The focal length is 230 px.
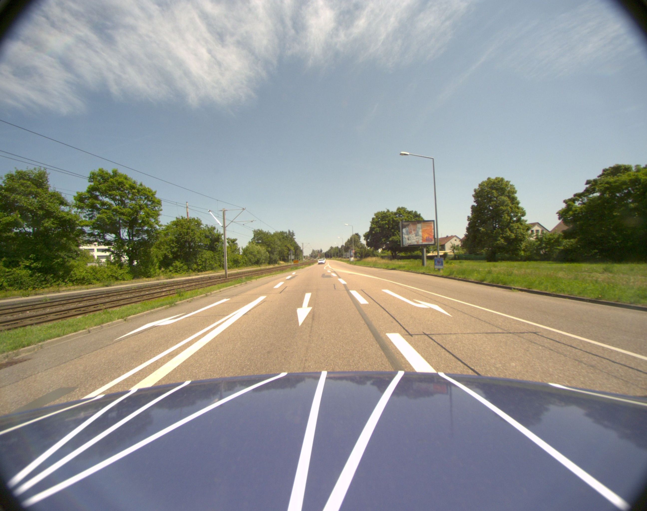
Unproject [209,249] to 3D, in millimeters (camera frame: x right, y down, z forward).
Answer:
(-20364, -1561, 40102)

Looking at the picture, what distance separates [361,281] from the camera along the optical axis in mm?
15650

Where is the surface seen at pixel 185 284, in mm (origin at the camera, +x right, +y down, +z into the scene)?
(-11606, 2177, 18964)

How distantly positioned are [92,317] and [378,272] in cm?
2173

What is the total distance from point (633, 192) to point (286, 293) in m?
33.6

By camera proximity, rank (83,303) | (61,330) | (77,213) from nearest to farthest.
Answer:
(61,330), (83,303), (77,213)

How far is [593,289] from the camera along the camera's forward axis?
8643mm

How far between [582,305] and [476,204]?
4132 centimetres

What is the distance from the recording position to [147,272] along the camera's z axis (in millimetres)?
26320

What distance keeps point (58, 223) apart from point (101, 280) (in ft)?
19.6

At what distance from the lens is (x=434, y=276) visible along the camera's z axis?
17.3 m

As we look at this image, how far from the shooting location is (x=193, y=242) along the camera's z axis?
35.0 metres

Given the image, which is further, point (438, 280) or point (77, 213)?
point (77, 213)

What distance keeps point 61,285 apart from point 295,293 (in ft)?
69.5

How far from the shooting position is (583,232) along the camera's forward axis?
25940 mm

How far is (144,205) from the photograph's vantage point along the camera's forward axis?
79.6 ft

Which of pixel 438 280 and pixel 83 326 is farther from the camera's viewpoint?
pixel 438 280

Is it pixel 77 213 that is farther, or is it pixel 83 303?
pixel 77 213

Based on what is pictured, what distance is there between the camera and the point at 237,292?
42.4 feet

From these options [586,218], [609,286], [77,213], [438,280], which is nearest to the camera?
[609,286]

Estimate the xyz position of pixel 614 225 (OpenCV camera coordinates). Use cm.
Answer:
(2786, -316, 2186)

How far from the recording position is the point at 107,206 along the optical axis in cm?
2181

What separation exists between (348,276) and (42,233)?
77.8 ft
